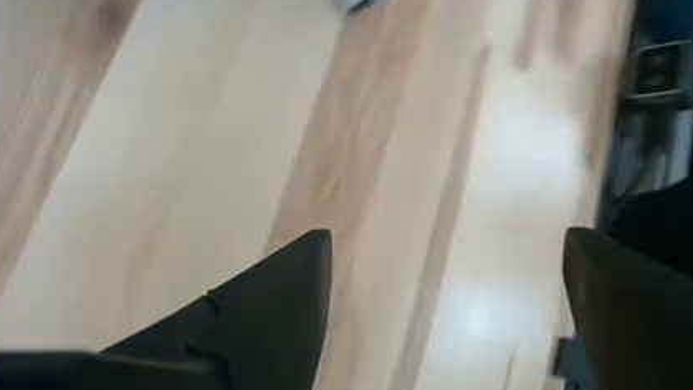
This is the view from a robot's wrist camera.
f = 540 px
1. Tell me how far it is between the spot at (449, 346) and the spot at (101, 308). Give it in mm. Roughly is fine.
The spot at (449, 346) and the spot at (101, 308) sit about 182 millimetres from each other.
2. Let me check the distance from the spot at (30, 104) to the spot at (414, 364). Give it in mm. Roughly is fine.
The segment joining the spot at (30, 104) and the spot at (414, 364) has a length of 217 millimetres.
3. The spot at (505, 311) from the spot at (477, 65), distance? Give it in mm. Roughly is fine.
The direct distance between the spot at (505, 311) and the spot at (477, 65) works out to 156 millimetres.
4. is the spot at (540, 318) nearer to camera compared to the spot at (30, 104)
no
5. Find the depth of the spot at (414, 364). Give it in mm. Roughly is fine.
In camera coordinates, the spot at (414, 364) has a depth of 296 millimetres.
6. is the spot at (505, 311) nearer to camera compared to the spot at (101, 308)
no
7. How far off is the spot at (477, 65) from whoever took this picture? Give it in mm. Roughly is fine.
In this image, the depth of the spot at (477, 65) is roughly 324 millimetres.
